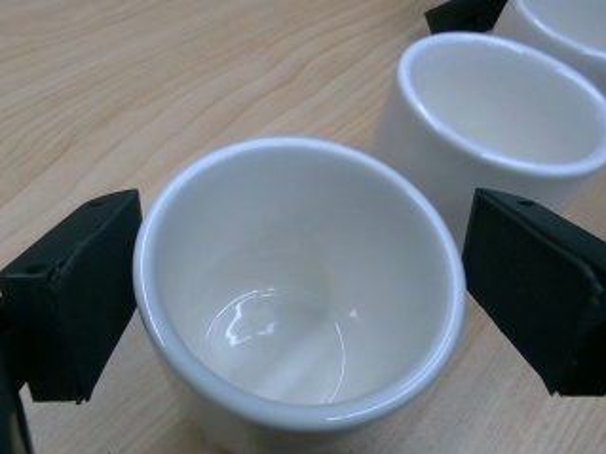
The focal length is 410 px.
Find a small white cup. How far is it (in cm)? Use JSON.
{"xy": [498, 122], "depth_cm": 14.4}
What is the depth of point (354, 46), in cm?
25.4
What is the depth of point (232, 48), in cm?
23.9
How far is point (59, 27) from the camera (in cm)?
23.4
